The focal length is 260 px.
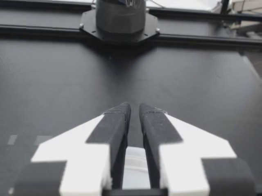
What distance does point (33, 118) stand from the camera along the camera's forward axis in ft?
1.42

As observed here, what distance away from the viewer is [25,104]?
453mm

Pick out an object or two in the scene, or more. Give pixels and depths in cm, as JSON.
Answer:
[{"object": "pale plate", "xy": [135, 171], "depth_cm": 36.8}]

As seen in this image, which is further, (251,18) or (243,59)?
(251,18)

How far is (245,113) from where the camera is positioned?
1.583ft

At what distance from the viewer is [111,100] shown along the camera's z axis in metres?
0.48

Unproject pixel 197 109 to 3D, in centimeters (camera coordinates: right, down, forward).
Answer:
(10.6, 2.4, 47.9)

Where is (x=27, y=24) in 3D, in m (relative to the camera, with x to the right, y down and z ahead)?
(-0.283, -0.185, 0.665)

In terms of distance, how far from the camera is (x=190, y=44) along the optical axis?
0.66 meters

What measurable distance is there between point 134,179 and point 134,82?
0.715 feet

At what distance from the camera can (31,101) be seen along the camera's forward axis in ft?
1.51

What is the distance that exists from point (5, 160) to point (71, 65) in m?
0.24

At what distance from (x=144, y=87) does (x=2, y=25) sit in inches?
15.10

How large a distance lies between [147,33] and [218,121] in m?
0.29

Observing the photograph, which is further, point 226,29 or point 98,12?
point 226,29

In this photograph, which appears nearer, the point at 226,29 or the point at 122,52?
the point at 122,52

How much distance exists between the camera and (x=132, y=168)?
14.59 inches

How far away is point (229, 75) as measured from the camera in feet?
1.86
